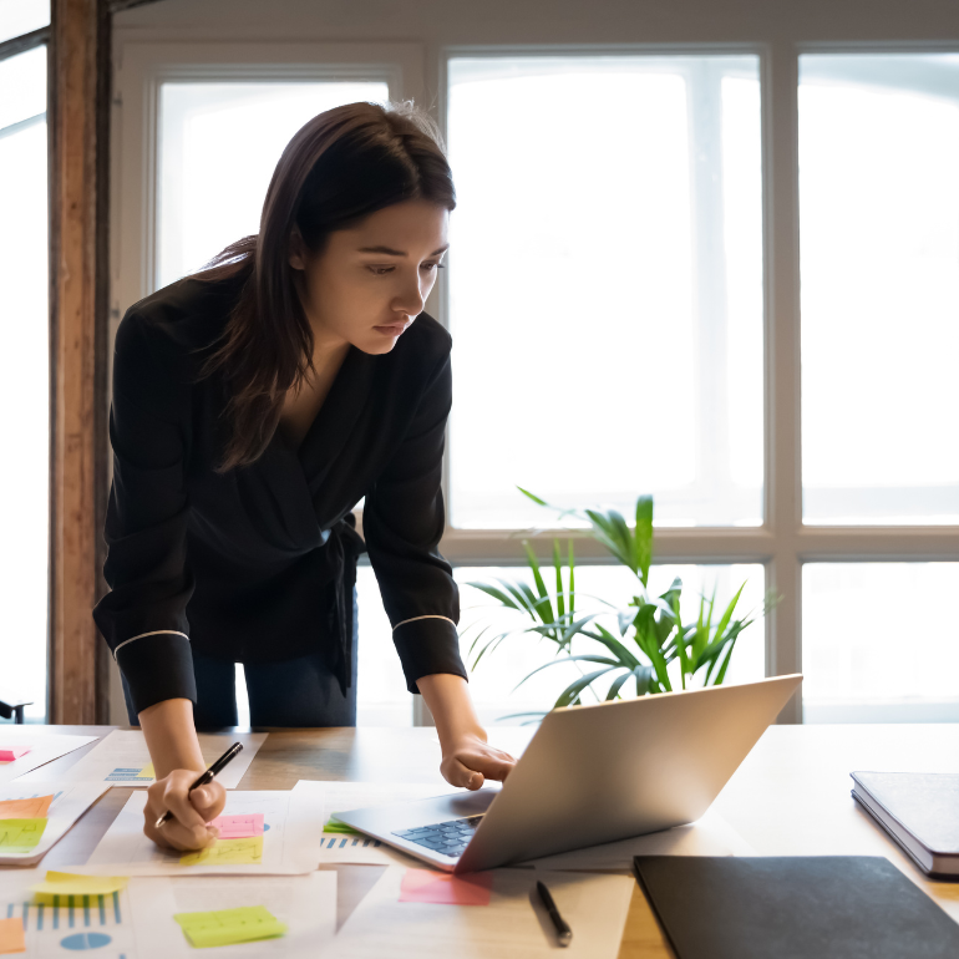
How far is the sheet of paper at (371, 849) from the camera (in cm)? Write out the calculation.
Edges: (293, 788), (448, 792)
Real size across the line of sight ~ 16.7 cm
Size in the image = sqrt((448 - 293)**2 + (792 - 788)**2) = 155 px
Focal length ~ 920 px
Distance = focal length * real size / size in the image = 920 * 16.7 / 155 = 99.1 cm
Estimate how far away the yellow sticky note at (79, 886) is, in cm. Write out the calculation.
Edges: (32, 886), (116, 892)
Real size across the line of sight ~ 7.2 cm
Size in the image = sqrt((116 - 32)**2 + (892 - 886)**2) = 84 px
Distance = focal length * real size / size in the image = 920 * 7.2 / 84 = 78.9 cm
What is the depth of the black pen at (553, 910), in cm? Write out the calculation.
Edges: (541, 880), (567, 945)
Real size across the line of sight ~ 5.5 cm
Size in the image = sqrt((567 - 541)**2 + (945 - 880)**2) = 70 px
Distance = focal length * real size / size in the image = 920 * 5.5 / 70 = 72.3 cm
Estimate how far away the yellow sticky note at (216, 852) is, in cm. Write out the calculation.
Edges: (182, 856), (262, 853)
Real size across the line of sight ~ 7.5 cm
Size in the image = sqrt((262 - 182)**2 + (856 - 853)**2) = 80 px
Distance = focal length * real size / size in the image = 920 * 7.5 / 80 = 86.2 cm
